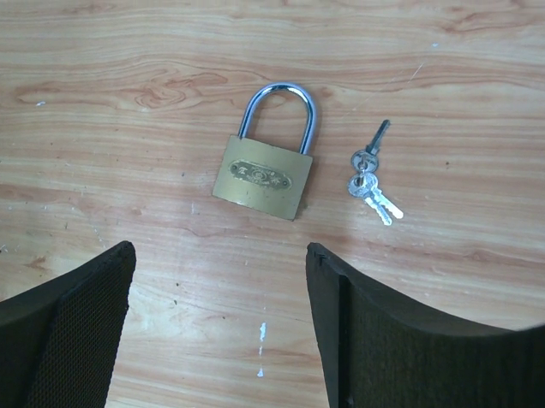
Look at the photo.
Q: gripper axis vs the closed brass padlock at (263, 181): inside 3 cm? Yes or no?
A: No
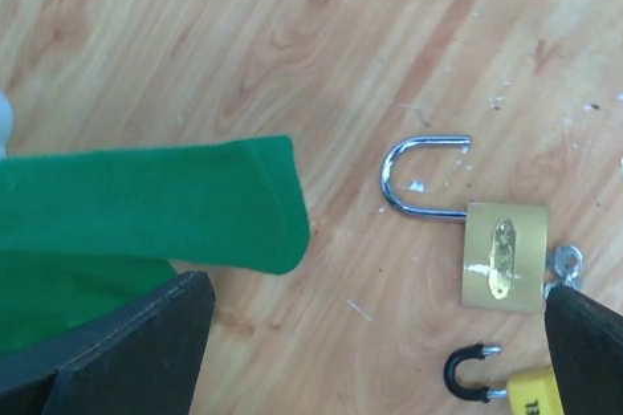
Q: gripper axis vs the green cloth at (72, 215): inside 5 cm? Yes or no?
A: No
